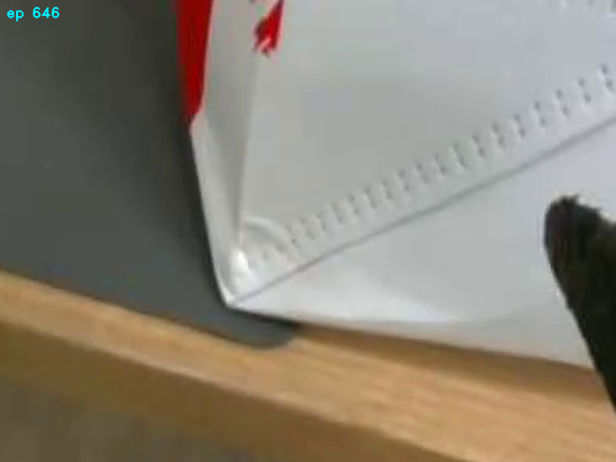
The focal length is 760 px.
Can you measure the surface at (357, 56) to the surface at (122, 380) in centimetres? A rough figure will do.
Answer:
10 cm
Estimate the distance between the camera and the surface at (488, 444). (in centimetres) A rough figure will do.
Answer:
23 cm
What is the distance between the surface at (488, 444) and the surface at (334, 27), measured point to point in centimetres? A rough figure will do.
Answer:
10 cm
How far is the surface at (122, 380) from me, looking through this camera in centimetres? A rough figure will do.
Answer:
22 cm
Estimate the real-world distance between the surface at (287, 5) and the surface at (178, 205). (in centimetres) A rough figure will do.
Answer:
9 cm
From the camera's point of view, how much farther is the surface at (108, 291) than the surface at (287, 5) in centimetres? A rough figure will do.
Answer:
4 cm
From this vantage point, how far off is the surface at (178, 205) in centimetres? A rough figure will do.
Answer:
25 cm
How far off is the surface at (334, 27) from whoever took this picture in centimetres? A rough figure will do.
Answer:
19 cm
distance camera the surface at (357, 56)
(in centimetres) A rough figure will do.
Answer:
19 cm
